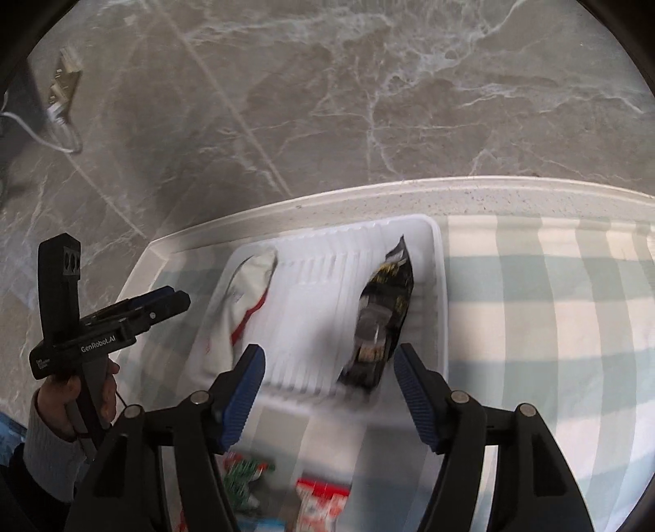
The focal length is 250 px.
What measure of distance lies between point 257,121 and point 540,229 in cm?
32.3

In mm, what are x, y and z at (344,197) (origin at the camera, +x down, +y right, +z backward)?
(-95, 18, -269)

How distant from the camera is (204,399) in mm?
71

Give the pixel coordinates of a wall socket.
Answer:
(61, 90)

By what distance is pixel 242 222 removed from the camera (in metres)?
0.347

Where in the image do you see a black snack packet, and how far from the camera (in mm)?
[380,319], 195 mm

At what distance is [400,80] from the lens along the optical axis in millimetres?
149

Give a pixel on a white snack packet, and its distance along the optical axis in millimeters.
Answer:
(241, 311), 281 millimeters

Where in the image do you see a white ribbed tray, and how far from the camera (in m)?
(319, 287), 0.285 m

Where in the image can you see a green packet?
[241, 479]

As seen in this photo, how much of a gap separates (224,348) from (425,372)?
0.748ft

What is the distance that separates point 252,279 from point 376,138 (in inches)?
8.40

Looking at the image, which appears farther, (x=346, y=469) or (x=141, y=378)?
(x=141, y=378)

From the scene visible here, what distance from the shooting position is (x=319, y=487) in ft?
0.505

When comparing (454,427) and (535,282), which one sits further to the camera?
(535,282)

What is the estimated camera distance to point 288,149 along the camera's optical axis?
9.47 inches

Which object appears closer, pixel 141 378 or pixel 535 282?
pixel 535 282

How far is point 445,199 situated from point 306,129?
157mm

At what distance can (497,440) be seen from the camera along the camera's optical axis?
5.7 cm

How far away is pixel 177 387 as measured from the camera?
288mm

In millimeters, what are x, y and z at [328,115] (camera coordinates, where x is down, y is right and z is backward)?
(-156, -1, -196)

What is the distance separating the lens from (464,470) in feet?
0.138
